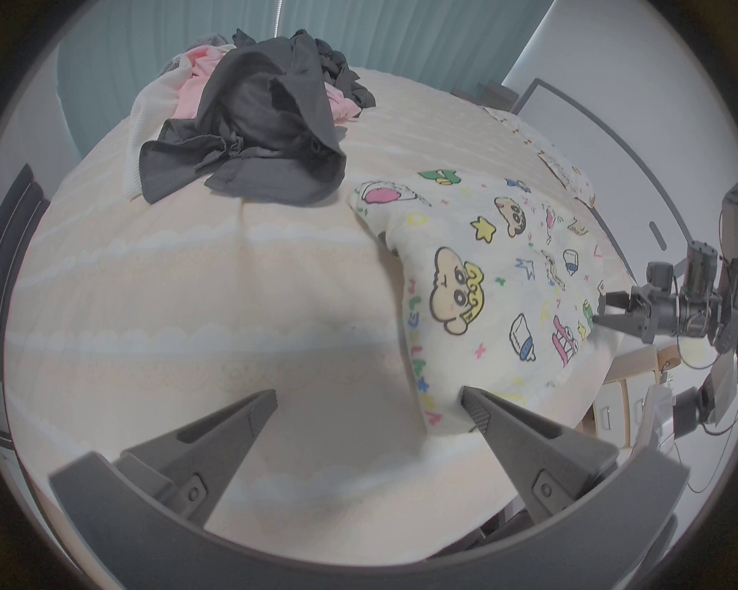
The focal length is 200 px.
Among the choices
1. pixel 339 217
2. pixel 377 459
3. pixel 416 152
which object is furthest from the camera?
pixel 416 152

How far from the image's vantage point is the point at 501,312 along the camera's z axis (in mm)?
100

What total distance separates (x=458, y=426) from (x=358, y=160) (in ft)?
0.837

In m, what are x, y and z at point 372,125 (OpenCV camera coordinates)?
(0.008, -0.275, 0.261)

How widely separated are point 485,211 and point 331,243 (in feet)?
0.417

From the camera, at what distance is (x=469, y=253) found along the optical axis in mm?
111

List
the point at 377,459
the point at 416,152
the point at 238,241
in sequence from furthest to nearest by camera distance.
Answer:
1. the point at 416,152
2. the point at 238,241
3. the point at 377,459

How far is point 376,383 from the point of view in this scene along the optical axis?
10.7cm

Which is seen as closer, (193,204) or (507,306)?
(507,306)

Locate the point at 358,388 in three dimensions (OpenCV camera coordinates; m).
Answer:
(-0.005, 0.051, 0.103)

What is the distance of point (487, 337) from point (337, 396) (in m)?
0.085

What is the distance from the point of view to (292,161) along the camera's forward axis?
0.528 ft

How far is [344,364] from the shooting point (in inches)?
4.22

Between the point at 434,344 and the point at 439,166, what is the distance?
0.264 m

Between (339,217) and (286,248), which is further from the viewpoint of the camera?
(339,217)

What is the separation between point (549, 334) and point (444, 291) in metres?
0.098

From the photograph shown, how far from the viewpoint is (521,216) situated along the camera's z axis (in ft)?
0.494

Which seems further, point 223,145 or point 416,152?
point 416,152

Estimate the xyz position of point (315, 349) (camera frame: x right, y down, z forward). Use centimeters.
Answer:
(-2.9, 3.1, 10.7)

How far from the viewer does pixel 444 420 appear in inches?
3.50

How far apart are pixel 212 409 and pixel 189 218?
0.456 feet

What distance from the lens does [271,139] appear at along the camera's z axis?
152 millimetres

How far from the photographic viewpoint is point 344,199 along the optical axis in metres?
0.165
